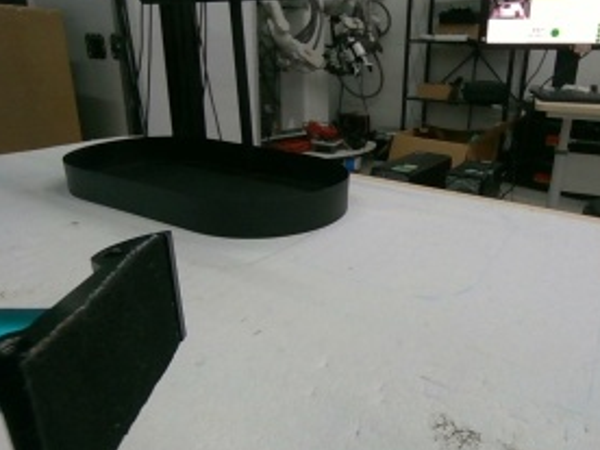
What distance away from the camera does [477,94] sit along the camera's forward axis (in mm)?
2804

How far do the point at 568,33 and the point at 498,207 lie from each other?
1375mm

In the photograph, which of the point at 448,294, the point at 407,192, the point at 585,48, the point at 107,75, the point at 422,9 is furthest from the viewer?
the point at 422,9

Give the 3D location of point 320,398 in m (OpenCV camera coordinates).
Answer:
(0.009, 0.071, 0.193)

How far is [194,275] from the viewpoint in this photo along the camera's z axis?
302 mm

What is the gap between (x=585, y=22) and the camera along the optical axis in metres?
1.406

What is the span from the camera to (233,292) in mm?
280

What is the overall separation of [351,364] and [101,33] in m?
2.393

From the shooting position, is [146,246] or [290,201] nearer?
[146,246]

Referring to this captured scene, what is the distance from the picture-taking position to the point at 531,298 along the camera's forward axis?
261mm

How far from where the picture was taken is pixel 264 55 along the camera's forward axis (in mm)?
3201

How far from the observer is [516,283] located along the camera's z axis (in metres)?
0.278

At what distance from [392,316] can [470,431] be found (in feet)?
0.276

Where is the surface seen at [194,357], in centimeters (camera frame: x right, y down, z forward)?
(-4.8, 6.1, 22.3)

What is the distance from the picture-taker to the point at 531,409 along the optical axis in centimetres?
18.0

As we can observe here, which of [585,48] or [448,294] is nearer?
[448,294]

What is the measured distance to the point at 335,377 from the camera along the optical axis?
0.672 feet

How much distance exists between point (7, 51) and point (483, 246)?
205.6 cm

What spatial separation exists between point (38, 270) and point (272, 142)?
284.0 cm

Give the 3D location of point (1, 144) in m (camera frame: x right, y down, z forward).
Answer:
(-1.114, -0.302, 1.911)

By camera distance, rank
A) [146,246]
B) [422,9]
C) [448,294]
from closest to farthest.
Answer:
[146,246] < [448,294] < [422,9]

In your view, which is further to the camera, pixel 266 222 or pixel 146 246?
pixel 266 222

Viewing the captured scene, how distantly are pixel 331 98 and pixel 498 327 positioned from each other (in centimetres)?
353.7
